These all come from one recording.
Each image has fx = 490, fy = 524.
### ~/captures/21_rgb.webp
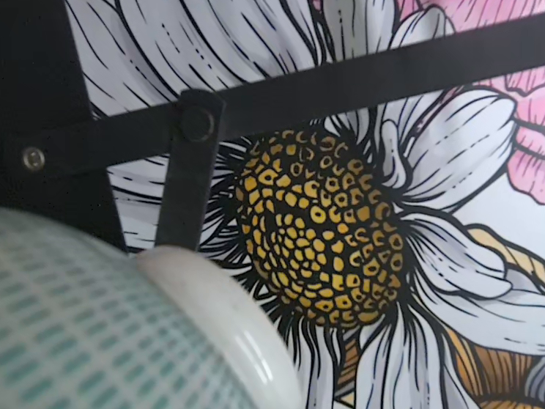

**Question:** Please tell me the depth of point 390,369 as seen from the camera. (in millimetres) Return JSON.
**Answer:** {"result_mm": 264}

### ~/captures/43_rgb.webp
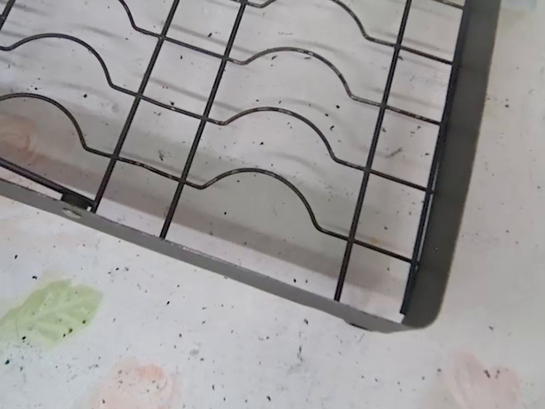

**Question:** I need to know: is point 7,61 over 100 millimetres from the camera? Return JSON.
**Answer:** {"result": true}

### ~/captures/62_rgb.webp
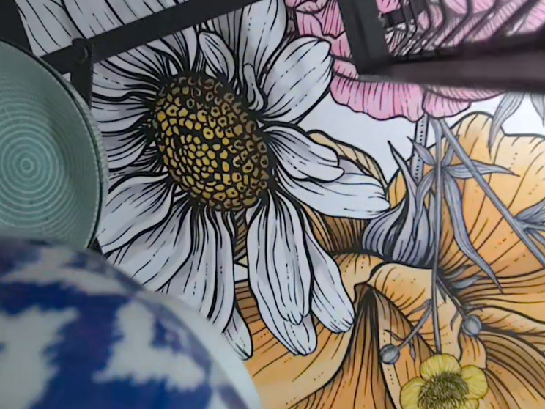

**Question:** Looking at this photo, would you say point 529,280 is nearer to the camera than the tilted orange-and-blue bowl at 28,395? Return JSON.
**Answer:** {"result": false}

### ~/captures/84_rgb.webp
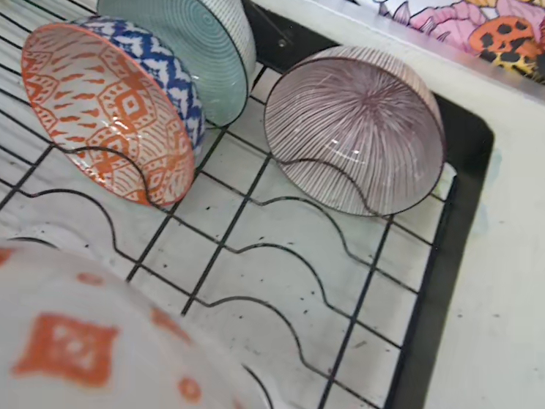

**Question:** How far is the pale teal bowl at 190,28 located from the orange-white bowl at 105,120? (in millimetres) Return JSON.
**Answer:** {"result_mm": 86}

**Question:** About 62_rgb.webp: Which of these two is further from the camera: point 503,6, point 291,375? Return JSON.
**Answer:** {"result": "point 291,375"}

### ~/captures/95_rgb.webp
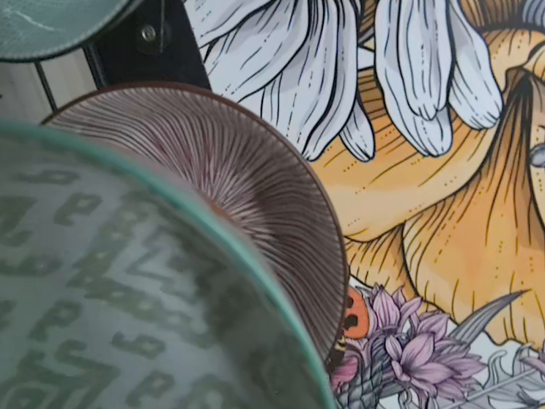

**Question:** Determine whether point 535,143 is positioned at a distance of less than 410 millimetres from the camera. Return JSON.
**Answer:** {"result": true}

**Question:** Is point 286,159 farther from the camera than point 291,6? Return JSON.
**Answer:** {"result": false}

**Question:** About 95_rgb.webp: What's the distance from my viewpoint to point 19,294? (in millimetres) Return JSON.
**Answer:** {"result_mm": 134}

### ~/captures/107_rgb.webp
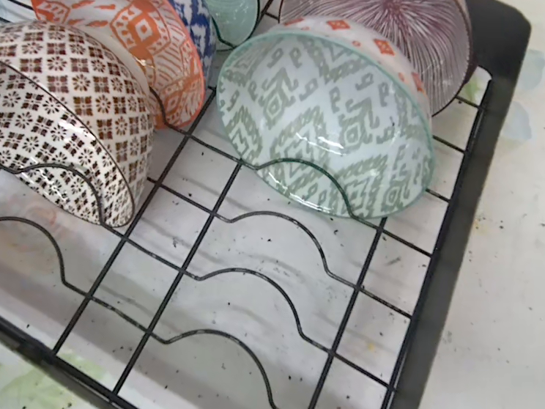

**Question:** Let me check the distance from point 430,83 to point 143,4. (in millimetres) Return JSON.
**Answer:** {"result_mm": 188}

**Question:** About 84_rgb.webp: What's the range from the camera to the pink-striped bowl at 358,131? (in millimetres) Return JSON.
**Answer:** {"result_mm": 348}

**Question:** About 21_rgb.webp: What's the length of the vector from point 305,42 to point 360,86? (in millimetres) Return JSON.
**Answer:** {"result_mm": 120}

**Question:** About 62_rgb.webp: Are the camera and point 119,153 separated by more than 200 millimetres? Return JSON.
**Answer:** {"result": true}

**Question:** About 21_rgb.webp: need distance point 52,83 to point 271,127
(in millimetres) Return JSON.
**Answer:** {"result_mm": 61}

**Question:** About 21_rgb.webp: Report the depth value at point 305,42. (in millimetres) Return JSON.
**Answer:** {"result_mm": 231}

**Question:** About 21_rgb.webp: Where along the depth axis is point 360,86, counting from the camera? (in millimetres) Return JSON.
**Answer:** {"result_mm": 120}

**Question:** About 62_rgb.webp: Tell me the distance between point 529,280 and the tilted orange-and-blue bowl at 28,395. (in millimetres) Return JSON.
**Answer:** {"result_mm": 388}

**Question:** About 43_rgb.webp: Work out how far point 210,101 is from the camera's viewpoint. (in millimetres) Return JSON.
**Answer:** {"result_mm": 265}

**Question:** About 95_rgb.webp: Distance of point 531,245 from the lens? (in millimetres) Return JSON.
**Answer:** {"result_mm": 352}

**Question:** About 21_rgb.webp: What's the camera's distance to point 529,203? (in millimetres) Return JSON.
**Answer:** {"result_mm": 244}

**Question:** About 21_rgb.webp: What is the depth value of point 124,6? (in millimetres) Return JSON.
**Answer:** {"result_mm": 231}

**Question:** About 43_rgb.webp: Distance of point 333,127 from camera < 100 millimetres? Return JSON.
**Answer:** {"result": false}

